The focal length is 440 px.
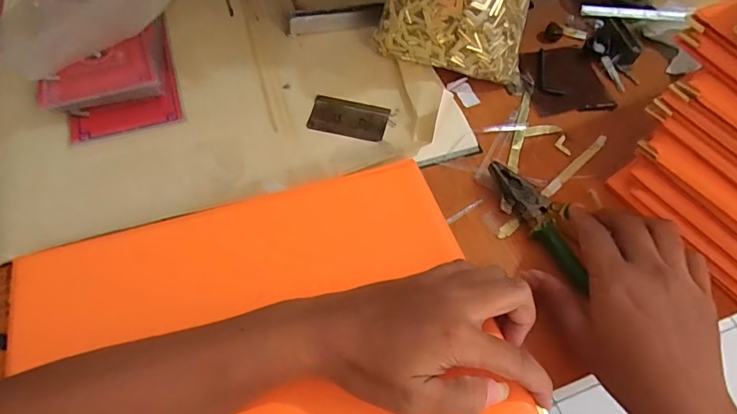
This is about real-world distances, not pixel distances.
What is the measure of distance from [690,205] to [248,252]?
1.246 ft

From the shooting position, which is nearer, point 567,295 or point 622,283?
point 622,283

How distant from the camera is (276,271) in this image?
1.221 feet

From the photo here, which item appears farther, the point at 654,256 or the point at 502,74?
the point at 502,74

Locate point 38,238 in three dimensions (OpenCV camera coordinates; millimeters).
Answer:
(-277, 27, 371)

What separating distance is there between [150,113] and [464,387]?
1.270 feet

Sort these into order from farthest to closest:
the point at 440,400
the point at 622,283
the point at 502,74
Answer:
the point at 502,74 > the point at 622,283 > the point at 440,400

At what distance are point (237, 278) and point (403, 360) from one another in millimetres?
171

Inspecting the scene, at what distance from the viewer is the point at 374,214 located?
395mm

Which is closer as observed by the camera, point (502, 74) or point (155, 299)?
point (155, 299)

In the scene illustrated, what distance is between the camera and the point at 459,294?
0.29m

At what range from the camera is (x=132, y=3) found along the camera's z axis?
1.195 ft

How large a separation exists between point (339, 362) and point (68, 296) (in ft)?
0.72

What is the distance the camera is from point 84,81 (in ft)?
1.41

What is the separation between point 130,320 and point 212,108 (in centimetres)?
22.0

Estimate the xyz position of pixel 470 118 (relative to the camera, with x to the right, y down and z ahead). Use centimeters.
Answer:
(11.0, -9.6, 47.8)

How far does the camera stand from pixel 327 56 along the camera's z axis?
509 millimetres

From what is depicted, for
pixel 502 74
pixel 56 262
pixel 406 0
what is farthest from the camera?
pixel 502 74

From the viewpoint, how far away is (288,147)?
0.44 m

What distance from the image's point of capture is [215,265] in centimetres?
37.1

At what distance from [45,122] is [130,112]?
74 millimetres

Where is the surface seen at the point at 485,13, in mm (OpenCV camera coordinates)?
(113, -186, 425)

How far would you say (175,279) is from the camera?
0.36 m
